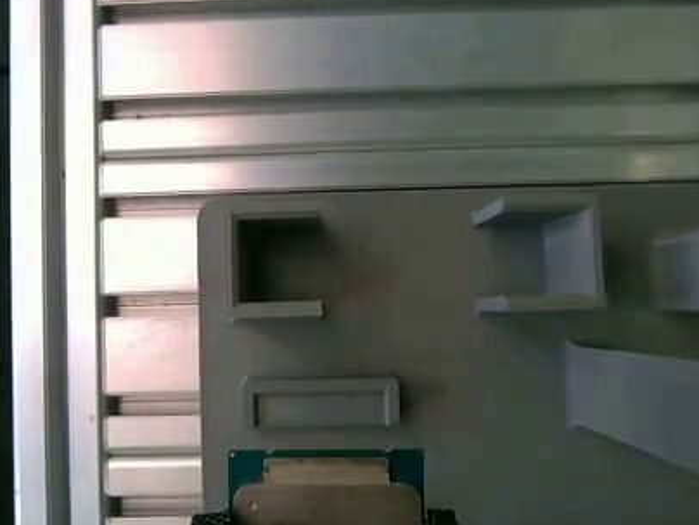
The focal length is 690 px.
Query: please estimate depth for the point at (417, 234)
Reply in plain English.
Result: About 27.2 centimetres.
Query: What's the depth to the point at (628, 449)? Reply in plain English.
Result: It's roughly 27.3 centimetres from the lens.
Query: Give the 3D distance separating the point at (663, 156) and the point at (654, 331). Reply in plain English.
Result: Roughly 7.0 centimetres in a straight line.
